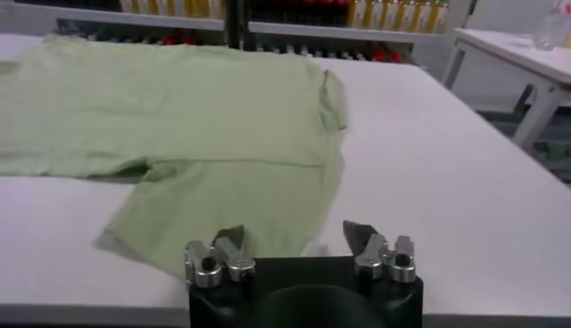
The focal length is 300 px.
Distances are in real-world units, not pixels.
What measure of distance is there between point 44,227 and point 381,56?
1.445 meters

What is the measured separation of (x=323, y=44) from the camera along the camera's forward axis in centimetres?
153.3

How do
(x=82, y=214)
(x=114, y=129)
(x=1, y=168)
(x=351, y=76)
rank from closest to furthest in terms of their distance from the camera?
1. (x=82, y=214)
2. (x=1, y=168)
3. (x=114, y=129)
4. (x=351, y=76)

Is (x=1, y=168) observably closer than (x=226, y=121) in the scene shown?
Yes

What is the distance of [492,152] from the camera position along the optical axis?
0.402 m

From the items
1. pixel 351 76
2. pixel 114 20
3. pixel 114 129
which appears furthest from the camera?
pixel 114 20

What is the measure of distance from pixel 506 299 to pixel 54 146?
0.457 metres

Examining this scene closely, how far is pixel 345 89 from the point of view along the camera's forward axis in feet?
1.764

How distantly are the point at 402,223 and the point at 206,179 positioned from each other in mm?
198

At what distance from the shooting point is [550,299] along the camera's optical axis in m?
0.228

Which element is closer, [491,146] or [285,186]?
[285,186]

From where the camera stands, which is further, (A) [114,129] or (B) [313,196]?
(A) [114,129]

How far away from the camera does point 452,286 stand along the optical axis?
0.230 meters

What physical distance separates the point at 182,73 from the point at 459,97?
234.4 cm

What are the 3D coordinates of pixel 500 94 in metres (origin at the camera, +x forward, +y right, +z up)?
(2.262, 1.629, 0.568)

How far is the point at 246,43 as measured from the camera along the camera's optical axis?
1.301 metres

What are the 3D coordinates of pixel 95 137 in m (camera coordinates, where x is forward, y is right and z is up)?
(0.350, -0.231, 0.036)

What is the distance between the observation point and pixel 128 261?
0.730 feet

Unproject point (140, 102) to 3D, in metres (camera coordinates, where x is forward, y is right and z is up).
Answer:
(0.428, -0.216, 0.094)

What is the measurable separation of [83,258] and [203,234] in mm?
89

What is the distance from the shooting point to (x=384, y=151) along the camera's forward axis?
38.0 centimetres

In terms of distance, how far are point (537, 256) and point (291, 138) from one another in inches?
10.81

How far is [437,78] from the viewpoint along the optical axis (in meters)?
1.435
